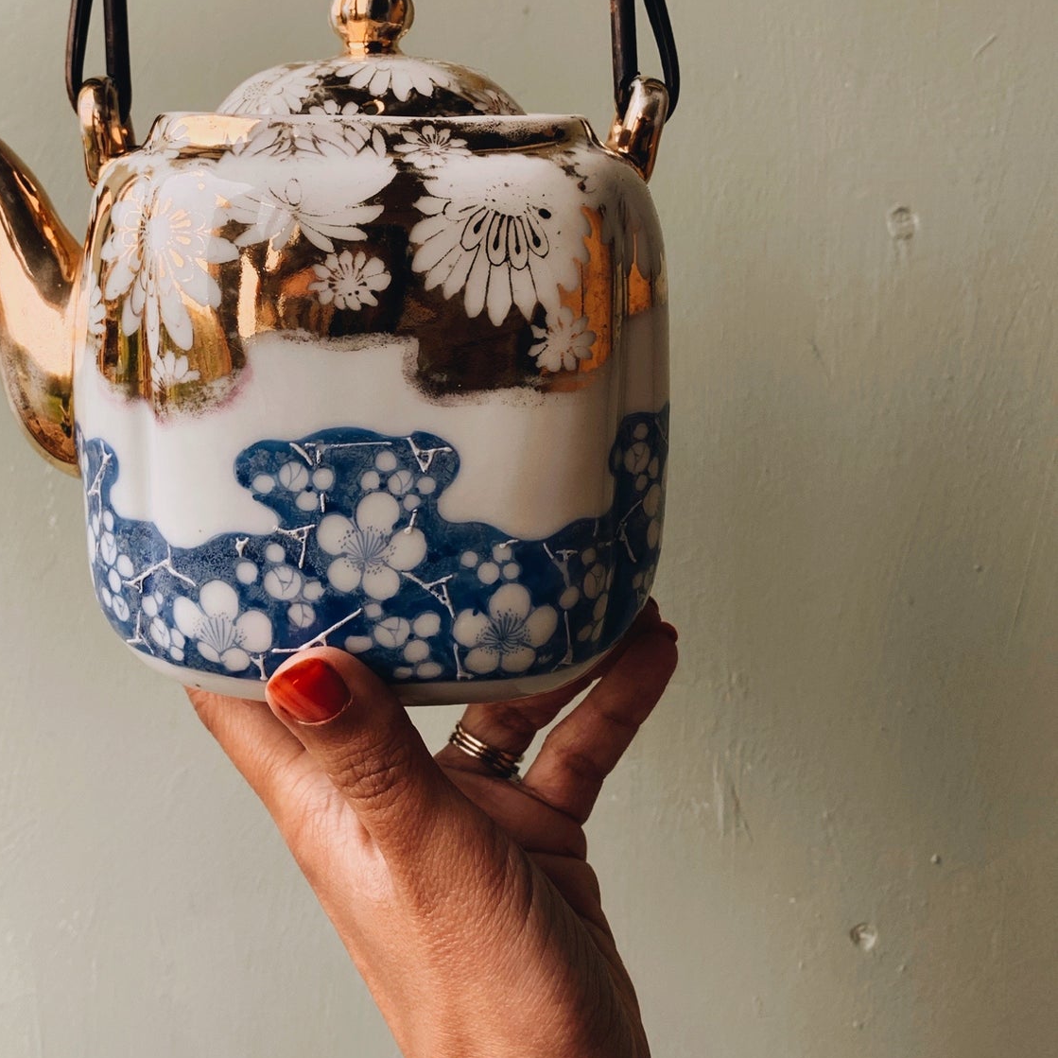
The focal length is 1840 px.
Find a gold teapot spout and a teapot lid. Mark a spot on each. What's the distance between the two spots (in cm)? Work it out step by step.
Gold teapot spout: pixel (15, 271), depth ≈ 40.8 cm
Teapot lid: pixel (368, 71), depth ≈ 38.6 cm
Gap in the image plane ≈ 8.8 cm
Depth gap = 40.8 − 38.6 = 2.2 cm
Straight-line distance = √(gap in the image plane² + depth gap²) = √(8.8² + 2.2²) = 9.1 cm
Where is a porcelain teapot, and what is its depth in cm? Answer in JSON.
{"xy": [344, 309], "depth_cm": 35.2}
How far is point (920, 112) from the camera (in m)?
0.502
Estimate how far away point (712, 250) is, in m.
0.510
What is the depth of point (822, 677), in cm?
52.4
